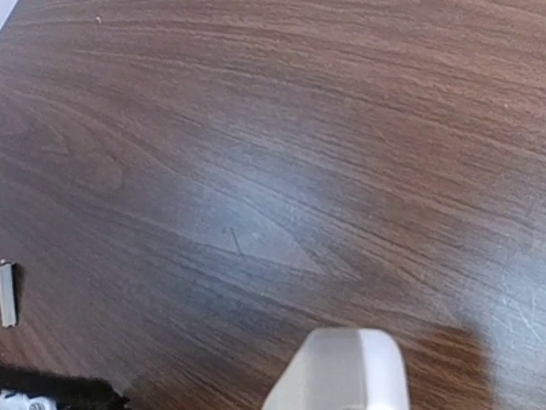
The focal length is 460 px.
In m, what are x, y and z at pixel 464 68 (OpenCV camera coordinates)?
(0.111, -0.081, 0.248)

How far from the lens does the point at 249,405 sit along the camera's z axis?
0.249 m

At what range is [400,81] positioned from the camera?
0.264 meters

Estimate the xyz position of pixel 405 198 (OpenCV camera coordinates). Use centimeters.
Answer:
(7.1, -0.4, 24.3)

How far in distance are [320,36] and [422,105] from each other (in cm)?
9.3

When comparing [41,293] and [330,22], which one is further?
[41,293]

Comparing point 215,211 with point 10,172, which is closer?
point 215,211

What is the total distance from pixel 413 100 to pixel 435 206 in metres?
0.067

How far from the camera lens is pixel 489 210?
220mm

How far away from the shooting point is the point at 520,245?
20.8 cm

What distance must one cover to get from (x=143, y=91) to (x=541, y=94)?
0.969 feet

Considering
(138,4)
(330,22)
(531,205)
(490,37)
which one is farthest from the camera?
(138,4)

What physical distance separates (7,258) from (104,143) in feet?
0.512

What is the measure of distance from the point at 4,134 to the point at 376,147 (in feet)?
1.403

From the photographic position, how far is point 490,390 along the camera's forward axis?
19.4cm

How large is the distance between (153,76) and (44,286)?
7.82 inches

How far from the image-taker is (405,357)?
219 millimetres

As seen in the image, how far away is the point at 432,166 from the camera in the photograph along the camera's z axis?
0.241 m

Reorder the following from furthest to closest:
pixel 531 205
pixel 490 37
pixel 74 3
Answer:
pixel 74 3
pixel 490 37
pixel 531 205

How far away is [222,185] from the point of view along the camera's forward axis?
11.82 inches

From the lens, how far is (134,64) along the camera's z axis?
38.5cm

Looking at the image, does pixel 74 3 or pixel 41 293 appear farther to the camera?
pixel 74 3

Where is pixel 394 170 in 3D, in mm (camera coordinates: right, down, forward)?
(67, -19, 251)
